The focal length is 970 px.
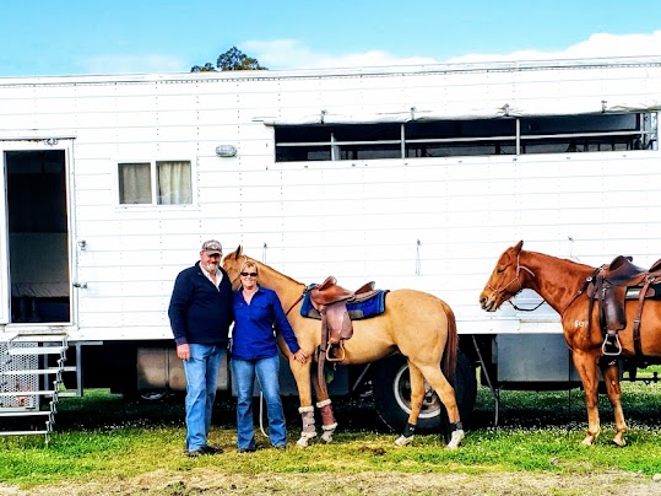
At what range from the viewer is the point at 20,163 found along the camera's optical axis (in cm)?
1084

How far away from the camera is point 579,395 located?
37.9 feet

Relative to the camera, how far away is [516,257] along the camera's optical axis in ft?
27.5

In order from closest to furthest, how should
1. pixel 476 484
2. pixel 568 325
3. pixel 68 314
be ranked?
pixel 476 484
pixel 568 325
pixel 68 314

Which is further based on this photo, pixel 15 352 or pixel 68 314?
pixel 68 314

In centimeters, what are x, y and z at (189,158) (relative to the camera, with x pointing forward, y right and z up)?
(898, -130, 82)

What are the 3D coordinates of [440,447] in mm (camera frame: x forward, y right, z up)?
(8355, 951, -1716)

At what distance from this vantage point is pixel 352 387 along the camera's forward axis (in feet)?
30.3

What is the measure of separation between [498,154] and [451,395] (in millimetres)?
2319

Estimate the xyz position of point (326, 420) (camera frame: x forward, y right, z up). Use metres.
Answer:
(8.70, -0.03, -1.54)

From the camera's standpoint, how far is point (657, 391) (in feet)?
40.8

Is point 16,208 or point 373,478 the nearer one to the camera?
point 373,478

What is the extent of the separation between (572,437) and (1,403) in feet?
17.1

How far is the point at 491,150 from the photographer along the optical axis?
9123 mm

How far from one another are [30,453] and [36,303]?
3.22 meters

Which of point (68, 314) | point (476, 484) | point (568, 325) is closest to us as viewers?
point (476, 484)

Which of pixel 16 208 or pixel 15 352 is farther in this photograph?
pixel 16 208

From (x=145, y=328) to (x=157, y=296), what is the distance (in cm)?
32

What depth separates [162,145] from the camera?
29.6 ft

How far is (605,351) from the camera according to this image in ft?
26.9

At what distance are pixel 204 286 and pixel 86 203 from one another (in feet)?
5.41

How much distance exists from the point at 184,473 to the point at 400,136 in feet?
11.8

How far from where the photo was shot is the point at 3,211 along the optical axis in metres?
9.01
